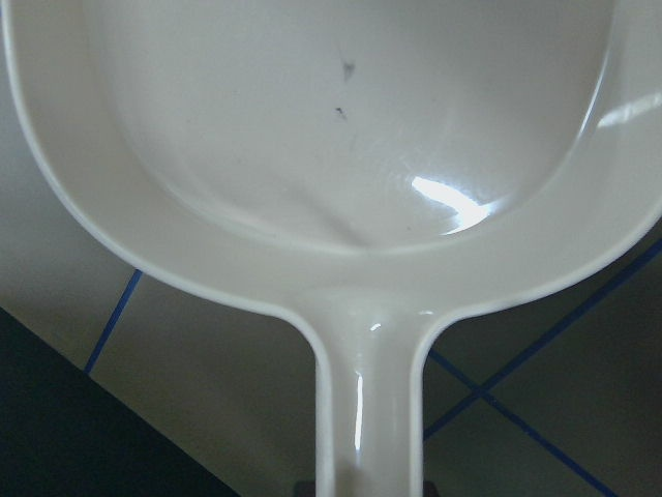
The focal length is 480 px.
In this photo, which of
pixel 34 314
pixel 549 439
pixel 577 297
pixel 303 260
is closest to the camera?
pixel 303 260

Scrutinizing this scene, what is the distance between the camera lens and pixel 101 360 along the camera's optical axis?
682mm

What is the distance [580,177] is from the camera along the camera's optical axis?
0.171 m

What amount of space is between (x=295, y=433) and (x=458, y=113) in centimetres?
53.6

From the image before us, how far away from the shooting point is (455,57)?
0.182m

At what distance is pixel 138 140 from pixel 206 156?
27 mm

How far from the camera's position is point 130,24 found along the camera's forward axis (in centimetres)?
18.8

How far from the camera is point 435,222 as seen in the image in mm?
181

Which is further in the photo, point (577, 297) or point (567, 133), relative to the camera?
point (577, 297)

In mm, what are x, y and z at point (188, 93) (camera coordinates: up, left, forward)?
(62, 56, 189)

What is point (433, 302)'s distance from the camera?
150mm

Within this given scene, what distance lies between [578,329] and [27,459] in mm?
661

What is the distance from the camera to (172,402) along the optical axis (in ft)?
2.206

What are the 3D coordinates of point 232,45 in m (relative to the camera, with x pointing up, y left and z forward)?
(0.080, 0.039, 0.187)

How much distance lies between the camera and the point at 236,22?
0.186 meters

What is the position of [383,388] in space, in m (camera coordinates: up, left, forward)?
(-0.039, -0.015, 0.136)

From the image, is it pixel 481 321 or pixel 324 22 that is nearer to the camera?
pixel 324 22

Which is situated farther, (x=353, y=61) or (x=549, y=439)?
(x=549, y=439)

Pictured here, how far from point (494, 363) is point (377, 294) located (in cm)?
39.6

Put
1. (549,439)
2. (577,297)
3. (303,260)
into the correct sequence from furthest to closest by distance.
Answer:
(549,439) > (577,297) > (303,260)

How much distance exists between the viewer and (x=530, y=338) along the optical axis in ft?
1.575

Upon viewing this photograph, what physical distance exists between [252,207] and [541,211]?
10.6 centimetres

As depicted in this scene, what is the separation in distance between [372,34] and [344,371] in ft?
0.414
